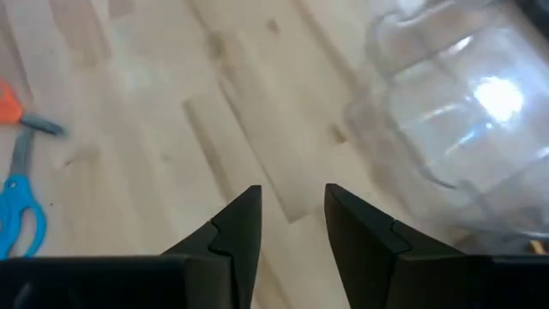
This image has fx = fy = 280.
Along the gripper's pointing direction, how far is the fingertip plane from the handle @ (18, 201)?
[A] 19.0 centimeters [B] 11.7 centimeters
[B] 11.7 centimeters
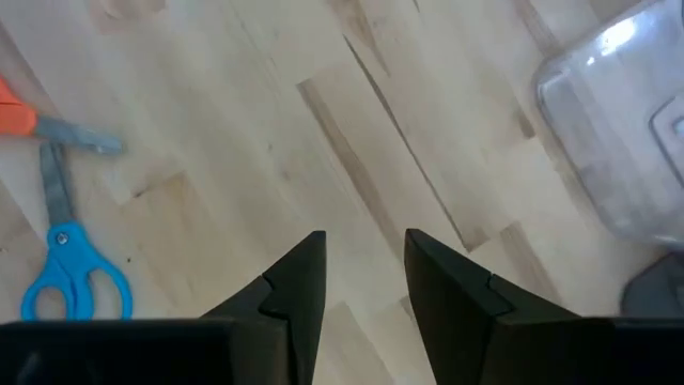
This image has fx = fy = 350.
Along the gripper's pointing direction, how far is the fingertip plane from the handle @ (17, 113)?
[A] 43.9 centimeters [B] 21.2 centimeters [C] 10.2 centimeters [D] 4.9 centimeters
[C] 10.2 centimeters
